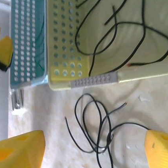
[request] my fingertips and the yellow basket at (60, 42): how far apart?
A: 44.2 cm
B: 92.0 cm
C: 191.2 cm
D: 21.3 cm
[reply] D
